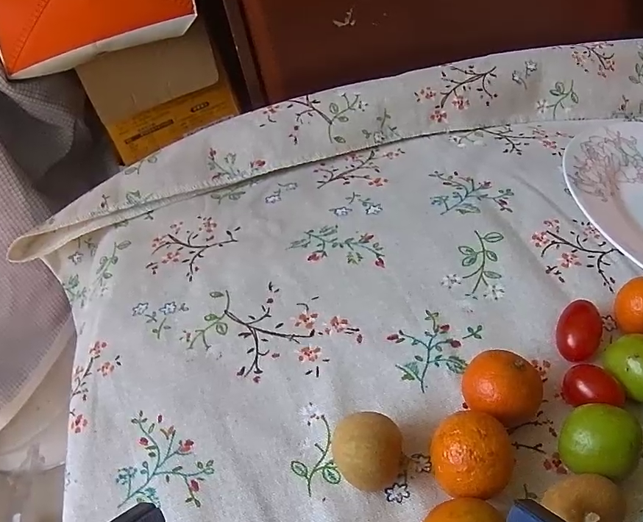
- How far does point x=12, y=267 lie from the point of view of this shot? A rough figure will do.
- 458 mm.
- What distance separates point x=273, y=134 from the camera? A rough figure will do.
- 359 mm.
- Estimate depth: point x=104, y=284. A rough figure will do.
- 315 mm.
- Compared with point x=274, y=330, is point x=56, y=259 farther from the camera? True or false?
- True.
- I'd like the distance from the camera to point x=474, y=48. A rough figure will do.
- 380 mm.
